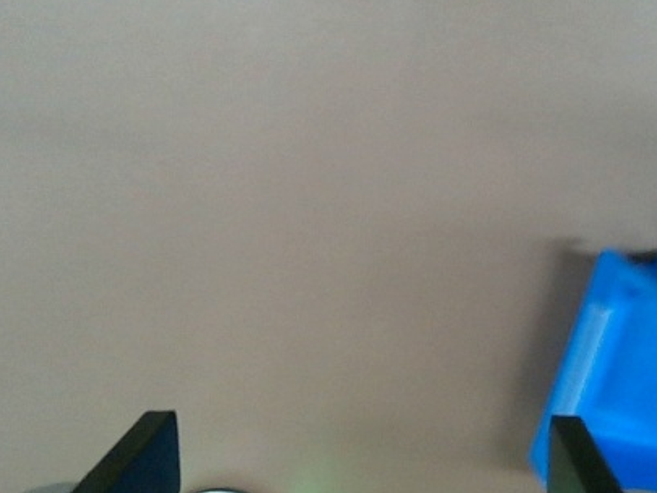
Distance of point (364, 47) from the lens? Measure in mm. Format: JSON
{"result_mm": 544}

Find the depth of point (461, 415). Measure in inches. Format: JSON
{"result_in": 25.9}

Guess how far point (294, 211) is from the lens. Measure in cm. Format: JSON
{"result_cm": 60.8}

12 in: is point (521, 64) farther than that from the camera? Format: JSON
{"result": true}

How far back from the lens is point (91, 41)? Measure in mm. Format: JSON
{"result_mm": 584}

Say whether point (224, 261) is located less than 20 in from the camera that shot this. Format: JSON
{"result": false}

